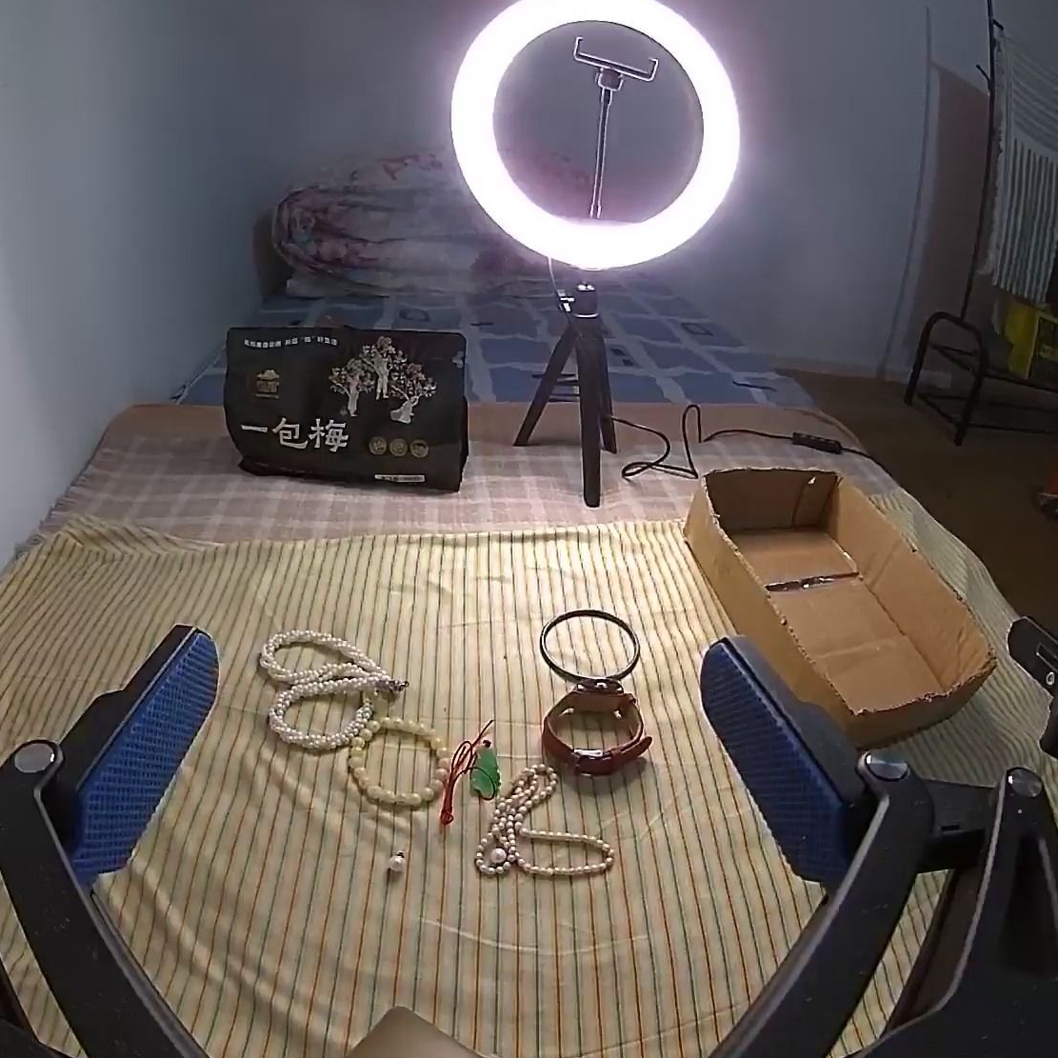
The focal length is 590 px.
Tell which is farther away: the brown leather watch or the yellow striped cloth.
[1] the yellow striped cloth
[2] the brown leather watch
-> 2
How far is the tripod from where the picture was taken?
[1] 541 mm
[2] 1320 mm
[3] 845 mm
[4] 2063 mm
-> 1
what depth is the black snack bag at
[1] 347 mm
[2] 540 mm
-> 2
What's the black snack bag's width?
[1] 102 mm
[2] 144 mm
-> 2
